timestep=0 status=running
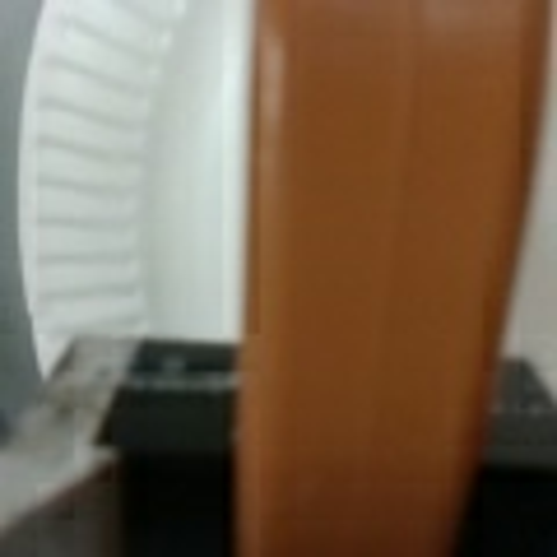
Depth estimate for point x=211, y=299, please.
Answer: About 16.4 cm from the camera.
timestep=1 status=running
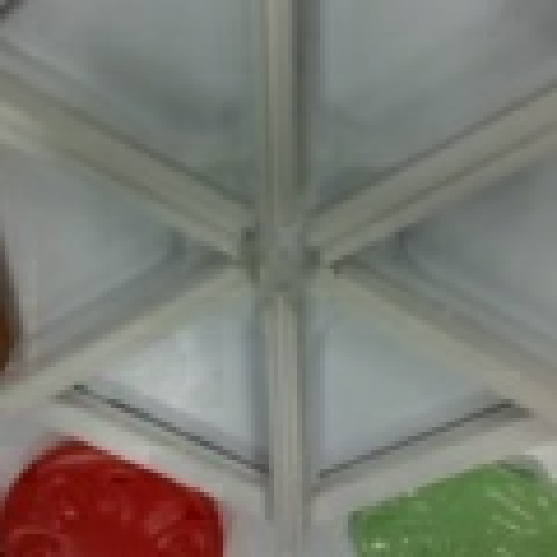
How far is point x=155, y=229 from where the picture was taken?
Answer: The depth is 17.4 cm.
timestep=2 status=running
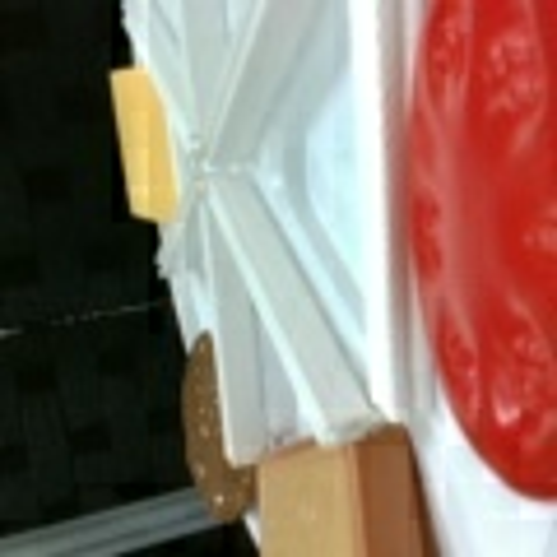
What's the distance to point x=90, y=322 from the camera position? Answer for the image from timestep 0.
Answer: Point x=90, y=322 sits about 16.9 cm away.
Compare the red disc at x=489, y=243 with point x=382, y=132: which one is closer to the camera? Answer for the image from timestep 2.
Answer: The closer one is the red disc at x=489, y=243.
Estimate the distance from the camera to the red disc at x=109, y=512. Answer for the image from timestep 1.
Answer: Around 21.3 cm.
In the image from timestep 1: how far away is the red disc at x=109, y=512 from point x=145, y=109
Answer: Close to 12.2 cm.
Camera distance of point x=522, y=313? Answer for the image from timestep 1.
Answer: 17.9 cm from the camera.
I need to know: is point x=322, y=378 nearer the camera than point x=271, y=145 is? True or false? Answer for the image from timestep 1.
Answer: false
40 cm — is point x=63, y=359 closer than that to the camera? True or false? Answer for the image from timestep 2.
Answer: false
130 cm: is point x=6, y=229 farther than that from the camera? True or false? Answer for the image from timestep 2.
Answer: false
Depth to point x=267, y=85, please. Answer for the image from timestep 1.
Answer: Roughly 14.2 cm from the viewpoint.
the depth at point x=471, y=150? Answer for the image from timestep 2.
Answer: 8.3 cm from the camera.
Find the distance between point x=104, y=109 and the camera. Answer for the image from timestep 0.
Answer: The depth is 15.9 cm.
